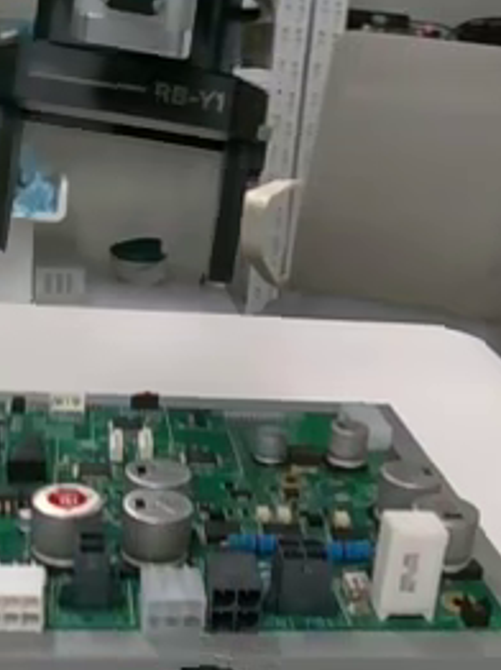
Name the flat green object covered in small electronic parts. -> A circuit board.
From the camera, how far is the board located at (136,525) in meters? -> 0.249 m.
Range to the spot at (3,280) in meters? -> 2.459 m.
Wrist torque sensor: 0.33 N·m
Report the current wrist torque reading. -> 0.33 N·m
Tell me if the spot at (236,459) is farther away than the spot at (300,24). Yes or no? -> No.
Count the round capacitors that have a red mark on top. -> There is one capacitor with a red mark on top.
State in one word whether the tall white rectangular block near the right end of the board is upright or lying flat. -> Upright
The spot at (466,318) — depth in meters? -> 2.019 m.
